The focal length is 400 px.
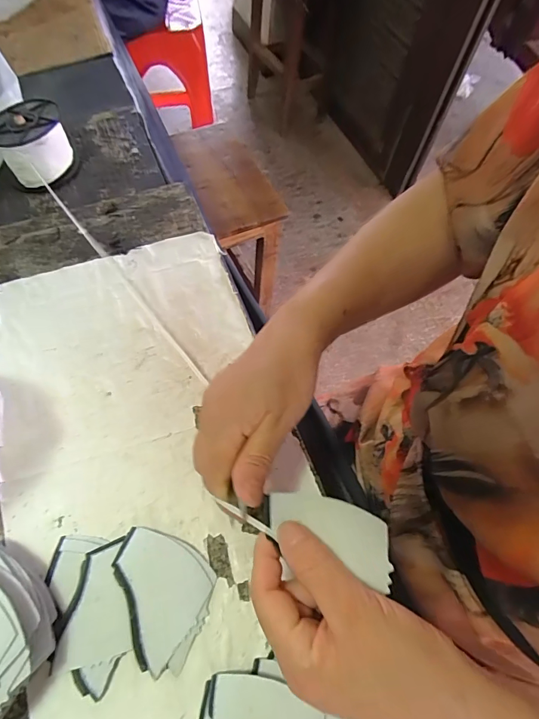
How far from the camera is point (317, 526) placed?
0.243 meters

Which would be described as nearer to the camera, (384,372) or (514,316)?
(514,316)

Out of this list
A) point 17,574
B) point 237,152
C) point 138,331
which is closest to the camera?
point 17,574

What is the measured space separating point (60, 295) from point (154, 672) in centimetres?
35.8

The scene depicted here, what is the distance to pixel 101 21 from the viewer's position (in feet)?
2.478

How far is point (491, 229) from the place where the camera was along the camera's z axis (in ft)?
1.023

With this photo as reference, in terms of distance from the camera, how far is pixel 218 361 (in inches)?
15.04

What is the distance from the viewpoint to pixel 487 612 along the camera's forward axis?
0.316 metres

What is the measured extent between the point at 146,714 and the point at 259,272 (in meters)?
0.900

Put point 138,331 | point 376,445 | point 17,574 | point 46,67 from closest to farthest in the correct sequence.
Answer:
point 17,574, point 138,331, point 376,445, point 46,67

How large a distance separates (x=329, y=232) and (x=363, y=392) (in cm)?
122.7

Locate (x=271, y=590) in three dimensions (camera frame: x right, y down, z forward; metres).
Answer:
(0.000, 0.130, 0.209)

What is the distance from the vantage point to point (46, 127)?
1.521ft

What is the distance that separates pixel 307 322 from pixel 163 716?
0.282 metres

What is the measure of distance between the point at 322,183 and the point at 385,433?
156.0cm

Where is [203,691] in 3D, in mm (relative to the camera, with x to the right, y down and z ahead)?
(-45, 226, 239)

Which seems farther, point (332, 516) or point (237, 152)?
point (237, 152)

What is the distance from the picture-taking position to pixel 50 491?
0.297 meters

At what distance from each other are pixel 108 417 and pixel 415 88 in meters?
1.661

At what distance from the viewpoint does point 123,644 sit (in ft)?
0.789

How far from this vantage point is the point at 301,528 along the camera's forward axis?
0.231m

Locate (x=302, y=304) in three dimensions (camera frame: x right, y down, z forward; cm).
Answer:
(1.9, -3.5, 29.4)
